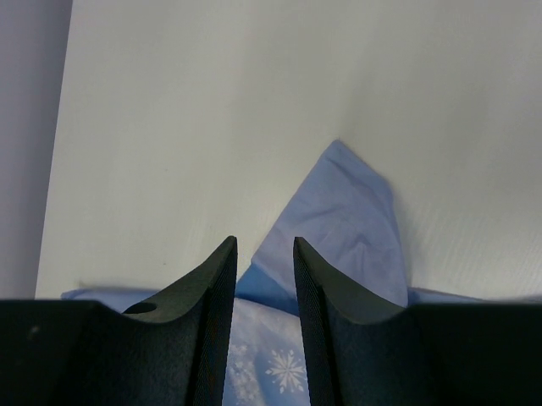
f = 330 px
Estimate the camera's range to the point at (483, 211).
It's about 244 mm away.
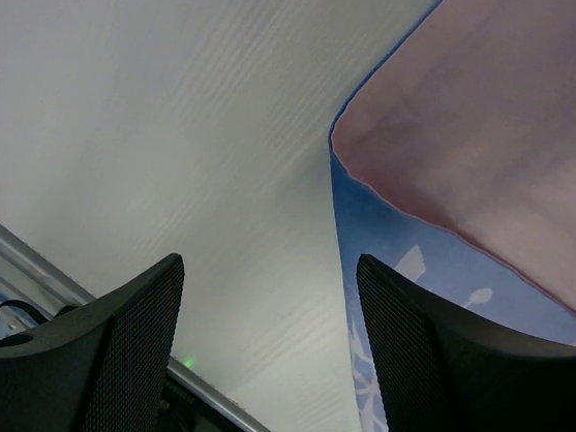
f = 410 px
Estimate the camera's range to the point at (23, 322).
It's about 287 mm away.
